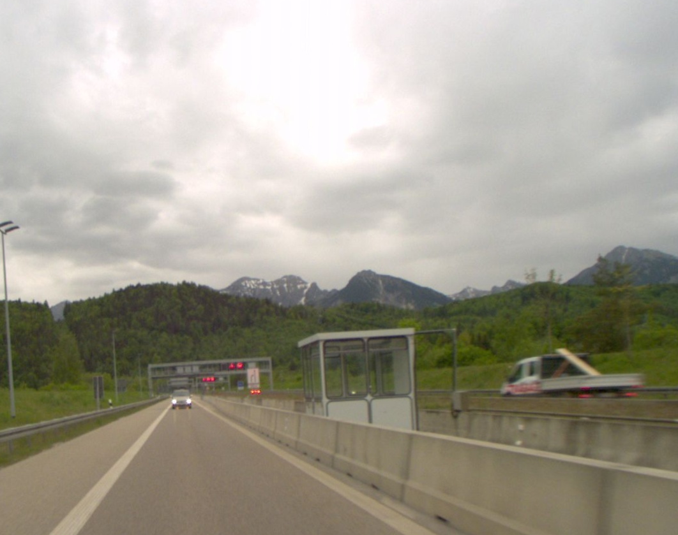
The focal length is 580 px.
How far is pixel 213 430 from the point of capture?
22154 millimetres

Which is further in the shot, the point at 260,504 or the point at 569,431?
the point at 569,431

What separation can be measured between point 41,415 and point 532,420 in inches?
1179

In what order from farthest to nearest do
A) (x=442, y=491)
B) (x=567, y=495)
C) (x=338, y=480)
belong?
(x=338, y=480) → (x=442, y=491) → (x=567, y=495)

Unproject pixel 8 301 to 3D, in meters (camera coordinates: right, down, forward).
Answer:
(-17.35, 1.39, 28.00)

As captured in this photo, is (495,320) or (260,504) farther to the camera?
(495,320)

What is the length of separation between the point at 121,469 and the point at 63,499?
3.41m

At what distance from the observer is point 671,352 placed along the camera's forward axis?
40160 mm

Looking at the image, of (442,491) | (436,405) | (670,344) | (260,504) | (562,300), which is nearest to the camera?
(442,491)

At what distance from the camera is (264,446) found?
16.0 meters

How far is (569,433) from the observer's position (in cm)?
1092

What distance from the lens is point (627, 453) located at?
964cm

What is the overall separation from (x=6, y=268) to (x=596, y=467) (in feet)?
93.2

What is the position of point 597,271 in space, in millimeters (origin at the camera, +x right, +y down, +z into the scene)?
(19634, 1017, 53626)

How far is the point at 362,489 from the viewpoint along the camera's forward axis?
8.82 meters

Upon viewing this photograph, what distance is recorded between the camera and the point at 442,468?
257 inches

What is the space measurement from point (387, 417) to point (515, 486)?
29.9ft

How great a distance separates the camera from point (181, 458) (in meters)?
13.2

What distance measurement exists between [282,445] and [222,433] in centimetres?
550

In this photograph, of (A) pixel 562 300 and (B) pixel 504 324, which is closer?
(A) pixel 562 300

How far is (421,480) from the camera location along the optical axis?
704 centimetres

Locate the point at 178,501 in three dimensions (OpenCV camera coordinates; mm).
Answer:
(-2375, 3445, 7974)

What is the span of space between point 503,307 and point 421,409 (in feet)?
165
